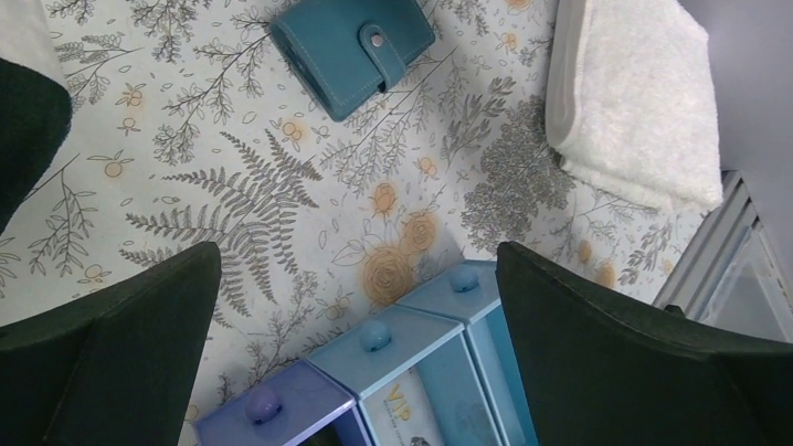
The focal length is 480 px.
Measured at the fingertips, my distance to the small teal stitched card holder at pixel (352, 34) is 20.2 cm.
